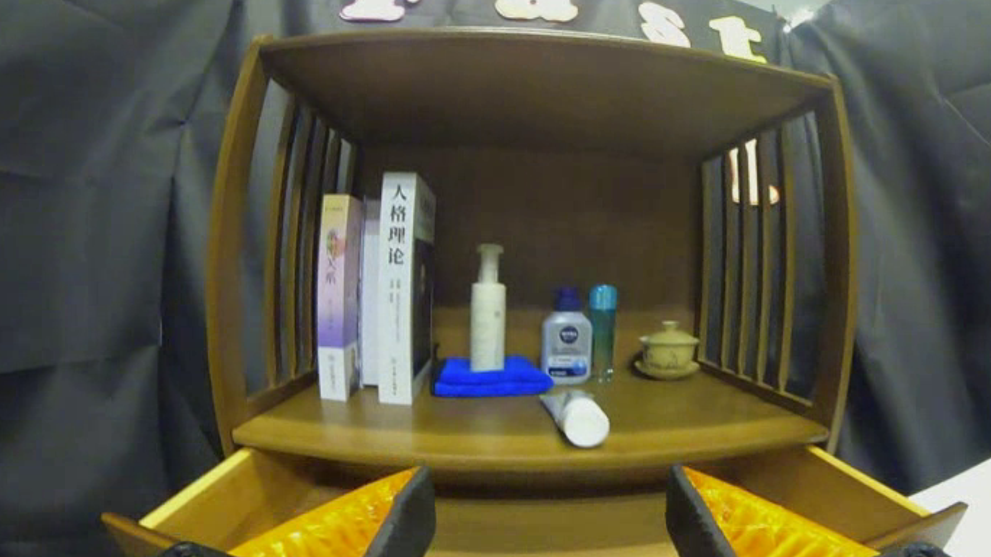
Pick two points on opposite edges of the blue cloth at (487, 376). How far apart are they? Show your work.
Actual size ≈ 12.4 cm
Edge pixels: (437, 378), (546, 374)
Size in pixels = √((546 - 437)² + (378 - 374)²) = 109 px
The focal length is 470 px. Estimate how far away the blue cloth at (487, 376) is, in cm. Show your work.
Distance from the camera = focal length · actual size / size in pixels = 470 · 12.4 / 109 = 53.5 cm
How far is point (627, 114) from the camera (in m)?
0.53
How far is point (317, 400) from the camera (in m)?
0.43
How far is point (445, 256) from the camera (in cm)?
67.8
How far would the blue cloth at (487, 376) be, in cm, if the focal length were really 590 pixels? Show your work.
Distance from the camera = focal length · actual size / size in pixels = 590 · 12.4 / 109 = 67.1 cm
